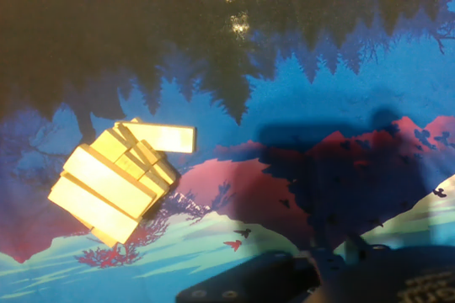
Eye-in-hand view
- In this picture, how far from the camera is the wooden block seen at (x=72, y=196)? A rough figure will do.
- From the lens, the wooden block seen at (x=72, y=196) is about 13 inches away.
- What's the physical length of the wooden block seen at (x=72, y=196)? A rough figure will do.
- Tip to tip, the wooden block seen at (x=72, y=196) measures about 3 inches.
